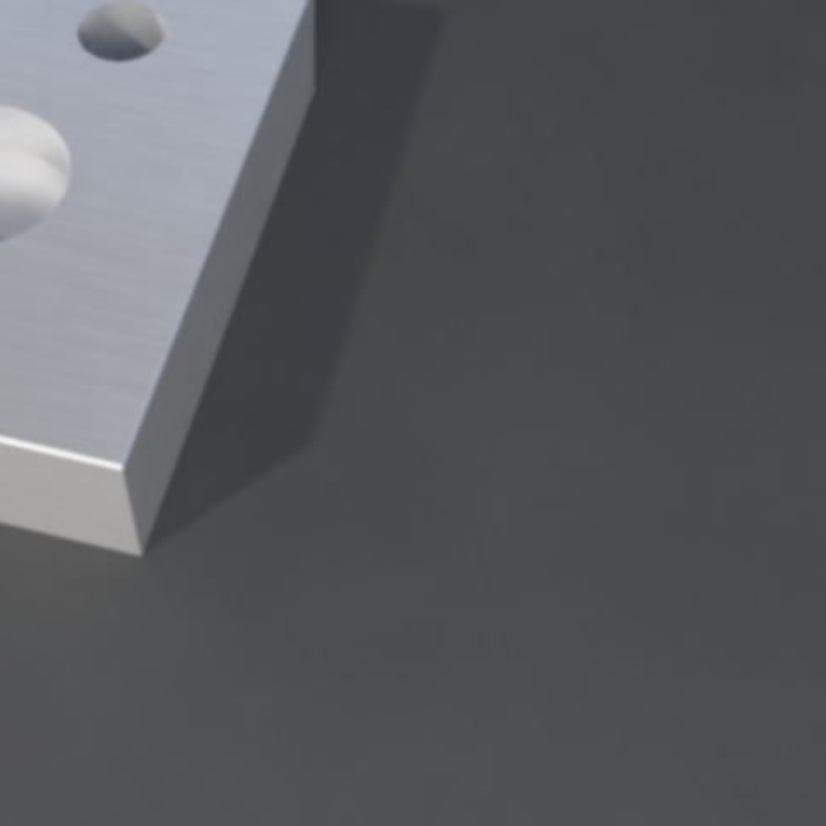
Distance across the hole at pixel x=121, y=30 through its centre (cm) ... 2.0 cm
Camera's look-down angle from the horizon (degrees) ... 57°
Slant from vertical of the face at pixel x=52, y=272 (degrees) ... 90°
